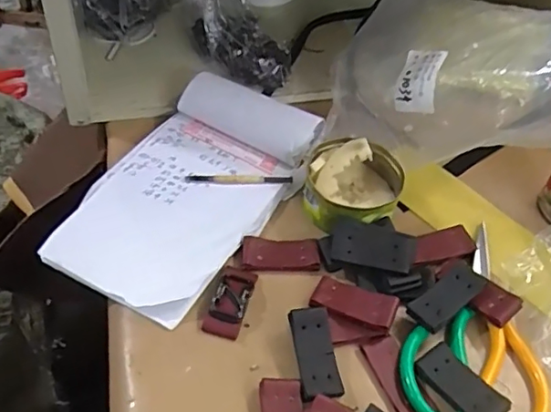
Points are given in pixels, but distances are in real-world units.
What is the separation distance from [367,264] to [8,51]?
1322mm

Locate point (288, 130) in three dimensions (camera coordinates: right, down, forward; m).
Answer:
(0.012, -0.068, 0.517)

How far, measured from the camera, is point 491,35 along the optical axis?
0.462 metres

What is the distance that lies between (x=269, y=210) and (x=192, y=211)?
0.216ft

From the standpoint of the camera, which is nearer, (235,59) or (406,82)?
(406,82)

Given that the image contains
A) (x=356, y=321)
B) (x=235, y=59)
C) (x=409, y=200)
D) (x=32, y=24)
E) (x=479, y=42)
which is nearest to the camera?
(x=356, y=321)

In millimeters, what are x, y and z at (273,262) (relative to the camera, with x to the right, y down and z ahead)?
(-2, 45, 453)

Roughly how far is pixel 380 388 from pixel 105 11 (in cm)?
45.5

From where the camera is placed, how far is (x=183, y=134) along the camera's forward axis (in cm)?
52.5

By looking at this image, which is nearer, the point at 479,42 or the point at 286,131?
the point at 479,42

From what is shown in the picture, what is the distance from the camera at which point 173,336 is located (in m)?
0.411

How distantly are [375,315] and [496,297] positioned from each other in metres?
0.093

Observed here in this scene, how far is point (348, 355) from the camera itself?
40.7 cm

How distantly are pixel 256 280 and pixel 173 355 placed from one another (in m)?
0.085

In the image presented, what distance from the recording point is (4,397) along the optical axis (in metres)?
0.765

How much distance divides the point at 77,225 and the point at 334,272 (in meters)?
0.209

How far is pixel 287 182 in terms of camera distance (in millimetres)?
506

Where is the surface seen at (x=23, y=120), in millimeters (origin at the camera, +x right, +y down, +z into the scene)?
(-399, -135, 902)

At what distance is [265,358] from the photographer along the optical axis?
405 millimetres

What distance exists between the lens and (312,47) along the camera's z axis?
2.112 feet

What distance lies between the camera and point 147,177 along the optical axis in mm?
490

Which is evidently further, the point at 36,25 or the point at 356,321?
the point at 36,25

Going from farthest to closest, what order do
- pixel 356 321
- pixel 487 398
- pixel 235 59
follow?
pixel 235 59, pixel 356 321, pixel 487 398
